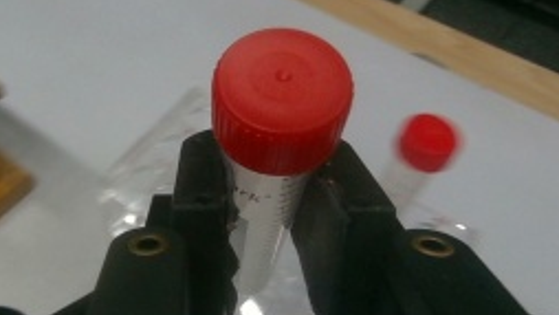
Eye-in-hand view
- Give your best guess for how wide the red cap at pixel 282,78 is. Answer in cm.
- The red cap at pixel 282,78: about 2.0 centimetres.
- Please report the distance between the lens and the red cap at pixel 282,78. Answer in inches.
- Around 2.7 inches.
